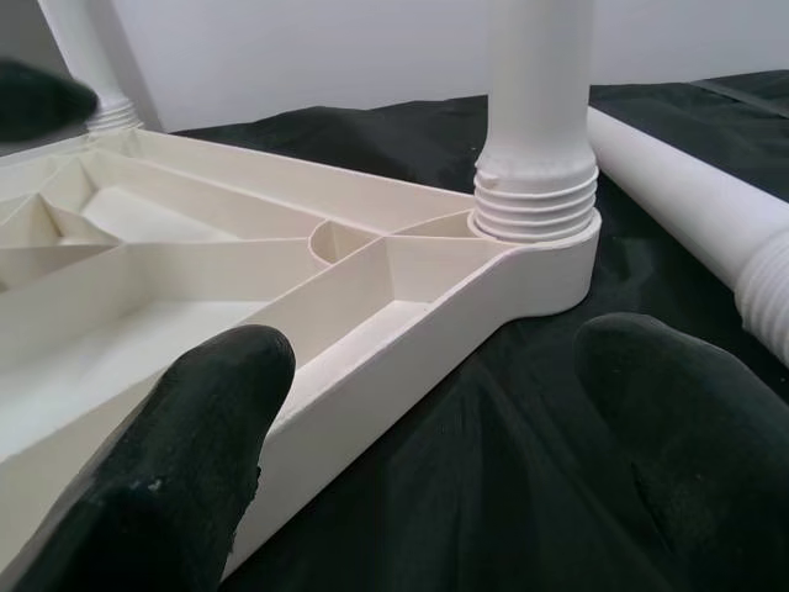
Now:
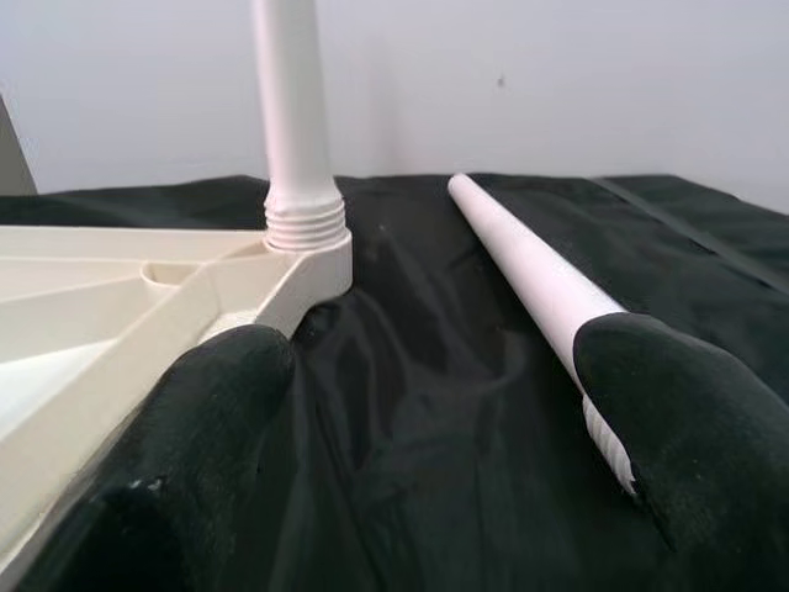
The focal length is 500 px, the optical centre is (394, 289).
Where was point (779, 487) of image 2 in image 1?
on the gripper
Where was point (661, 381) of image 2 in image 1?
on the gripper
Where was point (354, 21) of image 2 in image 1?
out of view
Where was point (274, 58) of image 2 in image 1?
out of view
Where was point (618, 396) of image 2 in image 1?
on the gripper
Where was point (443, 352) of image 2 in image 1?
hidden
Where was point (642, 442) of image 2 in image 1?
on the gripper
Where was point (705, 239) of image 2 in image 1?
out of view
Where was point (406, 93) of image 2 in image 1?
out of view
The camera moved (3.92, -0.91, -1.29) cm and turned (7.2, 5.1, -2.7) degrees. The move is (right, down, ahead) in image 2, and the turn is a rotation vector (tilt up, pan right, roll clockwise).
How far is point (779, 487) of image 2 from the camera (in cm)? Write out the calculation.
Match in image 1: it moves with the camera, so can't triangulate
Depth by eye ≈ 5.7 cm
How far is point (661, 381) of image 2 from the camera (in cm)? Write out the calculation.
Match in image 1: it moves with the camera, so can't triangulate
Depth by eye ≈ 7.6 cm
